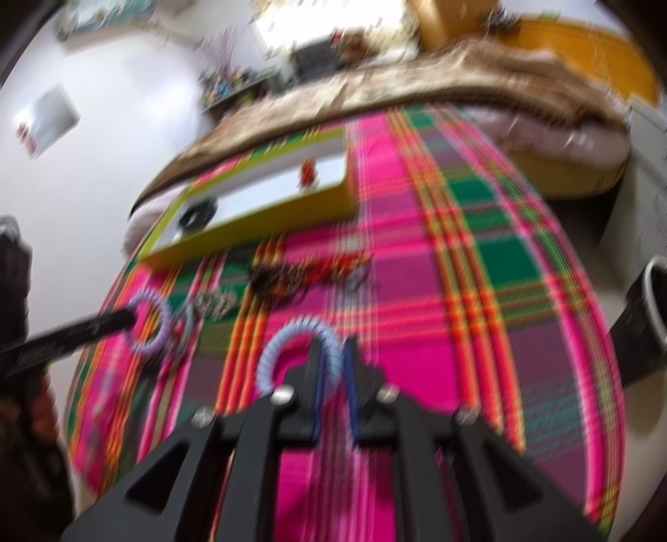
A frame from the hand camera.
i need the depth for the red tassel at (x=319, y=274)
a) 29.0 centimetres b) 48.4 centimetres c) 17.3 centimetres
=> c) 17.3 centimetres
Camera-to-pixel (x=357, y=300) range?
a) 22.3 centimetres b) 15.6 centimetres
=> b) 15.6 centimetres
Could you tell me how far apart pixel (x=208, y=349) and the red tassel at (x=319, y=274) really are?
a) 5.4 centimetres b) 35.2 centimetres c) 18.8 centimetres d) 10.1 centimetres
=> d) 10.1 centimetres
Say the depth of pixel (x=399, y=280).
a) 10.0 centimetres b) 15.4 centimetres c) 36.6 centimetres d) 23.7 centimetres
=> b) 15.4 centimetres
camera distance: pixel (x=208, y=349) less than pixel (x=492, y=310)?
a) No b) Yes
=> a) No
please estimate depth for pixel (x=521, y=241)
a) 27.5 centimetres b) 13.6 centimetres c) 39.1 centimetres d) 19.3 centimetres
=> b) 13.6 centimetres
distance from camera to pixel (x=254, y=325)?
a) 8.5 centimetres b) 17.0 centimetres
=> b) 17.0 centimetres
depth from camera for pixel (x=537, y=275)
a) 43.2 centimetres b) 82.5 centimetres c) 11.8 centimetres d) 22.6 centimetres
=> c) 11.8 centimetres
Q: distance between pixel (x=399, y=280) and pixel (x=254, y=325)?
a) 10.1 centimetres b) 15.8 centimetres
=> a) 10.1 centimetres
